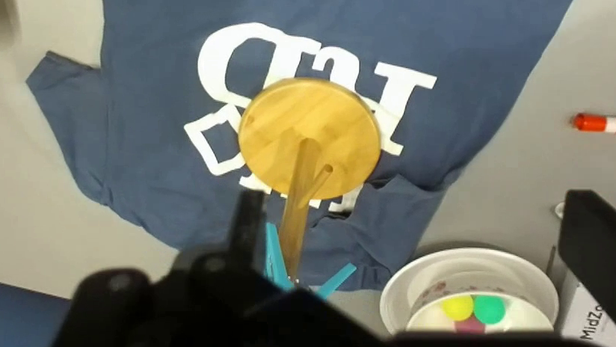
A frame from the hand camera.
farther item, point (561, 299) vs point (186, 7): Point (561, 299)
viewer distance to the smooth light grey table at (11, 167): 72.8 centimetres
the plate at (471, 259) distance from viewpoint: 70.2 centimetres
range to point (40, 189): 74.7 centimetres
estimated depth of point (398, 200): 65.6 centimetres
point (0, 107) camera depth: 67.0 centimetres
point (561, 299) to point (40, 189) dist: 70.8 centimetres
point (37, 54) depth beyond point (259, 231): 48.2 centimetres
